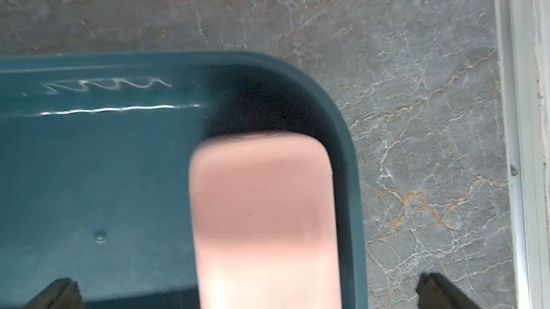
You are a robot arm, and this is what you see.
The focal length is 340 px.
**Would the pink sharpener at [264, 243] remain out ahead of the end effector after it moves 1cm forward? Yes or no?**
Yes.

